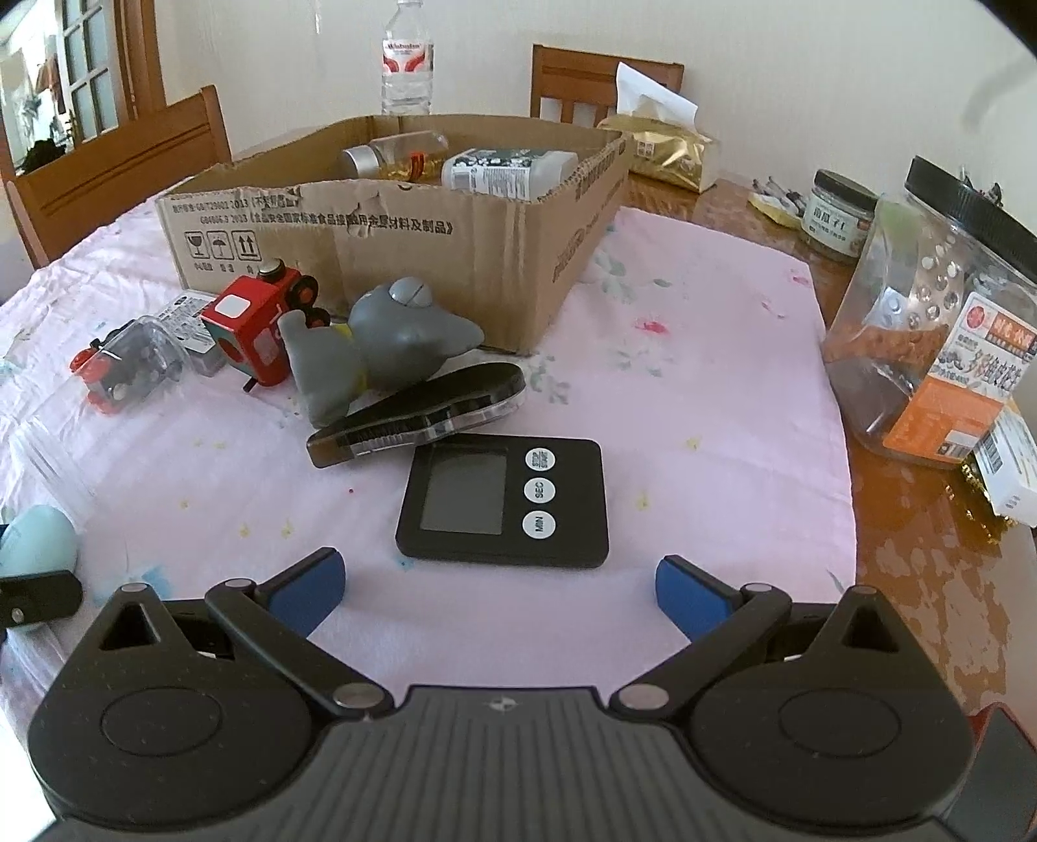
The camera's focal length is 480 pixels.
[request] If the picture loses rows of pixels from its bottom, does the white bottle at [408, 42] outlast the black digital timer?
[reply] yes
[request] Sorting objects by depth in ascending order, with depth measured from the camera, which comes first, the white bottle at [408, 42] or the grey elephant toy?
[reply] the grey elephant toy
